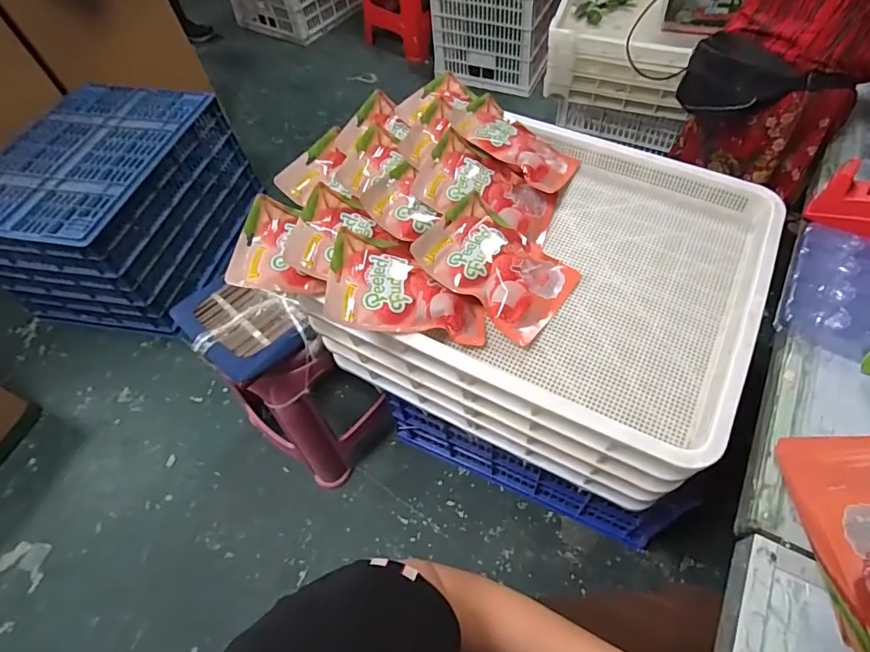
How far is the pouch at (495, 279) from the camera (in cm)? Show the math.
Opposite edges: (438, 220), (554, 314)
Actual size: about 21.6 cm
Size in the image = sqrt((554 - 438)^2 + (314 - 220)^2) = 149 px
Focal length: about 480 px
Distance = focal length * actual size / size in the image = 480 * 21.6 / 149 = 69.6 cm
